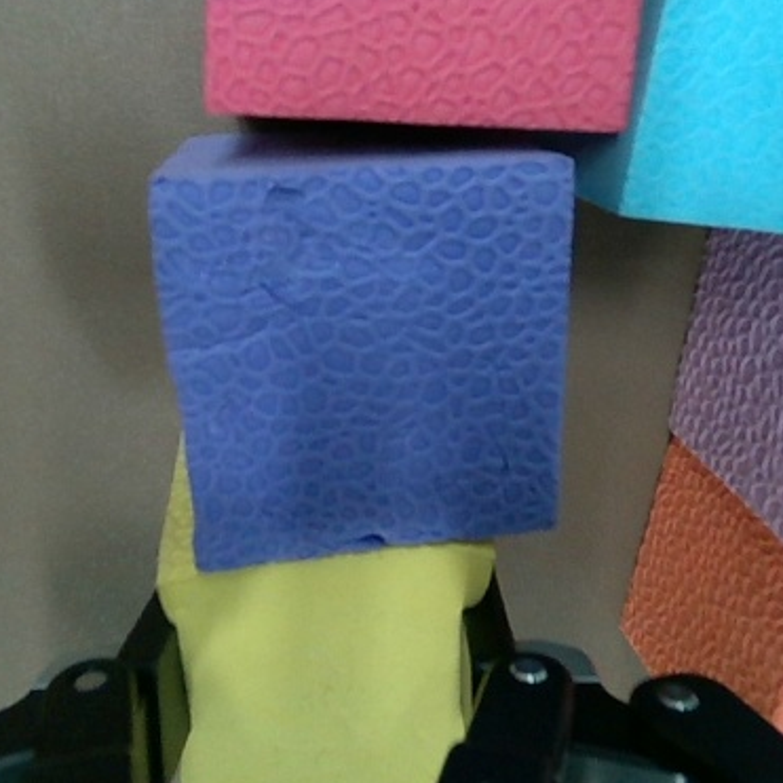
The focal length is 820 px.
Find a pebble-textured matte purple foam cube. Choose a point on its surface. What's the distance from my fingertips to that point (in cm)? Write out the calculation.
Where the fingertips would meet: at (331, 594), depth ~ 16.4 cm
Pebble-textured matte purple foam cube: at (364, 302), depth ~ 10.9 cm
Ahead = object depth - fingertip depth = 10.9 - 16.4 = -5.5 cm
Right of the fingertips ~ 0.8 cm
Down from the fingertips ~ -5.9 cm
Total distance = sqrt(ahead**2 + right**2 + down**2) = sqrt((-5.5)**2 + 0.8**2 + (-5.9)**2) = 8.1 cm
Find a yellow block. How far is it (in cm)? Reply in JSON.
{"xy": [326, 667], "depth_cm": 13.1}
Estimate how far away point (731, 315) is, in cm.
17.7
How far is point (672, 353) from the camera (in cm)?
19.6
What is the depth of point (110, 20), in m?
0.156
